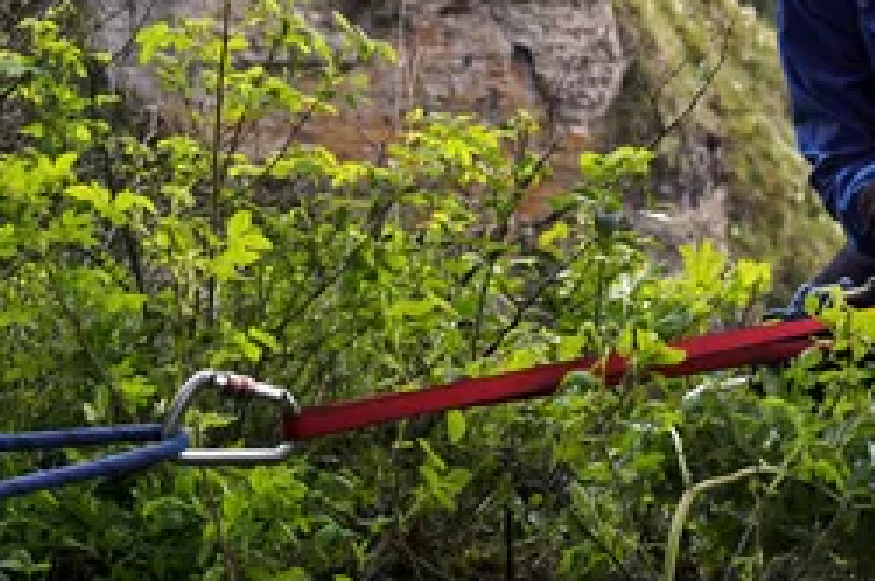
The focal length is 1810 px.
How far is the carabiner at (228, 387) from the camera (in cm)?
235.5
